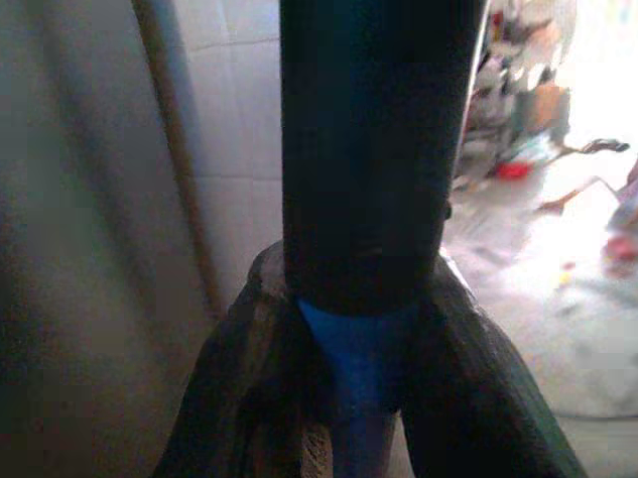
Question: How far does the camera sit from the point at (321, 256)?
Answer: around 6.1 centimetres

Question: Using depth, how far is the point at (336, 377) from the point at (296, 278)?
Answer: around 1.9 centimetres

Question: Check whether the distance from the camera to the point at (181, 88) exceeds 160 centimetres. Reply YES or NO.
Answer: NO

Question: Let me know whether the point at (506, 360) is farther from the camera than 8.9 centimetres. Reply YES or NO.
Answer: NO

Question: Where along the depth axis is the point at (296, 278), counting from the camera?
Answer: around 6.7 centimetres

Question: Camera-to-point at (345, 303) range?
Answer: around 6.4 centimetres

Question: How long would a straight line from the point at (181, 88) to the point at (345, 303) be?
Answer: around 77.6 centimetres

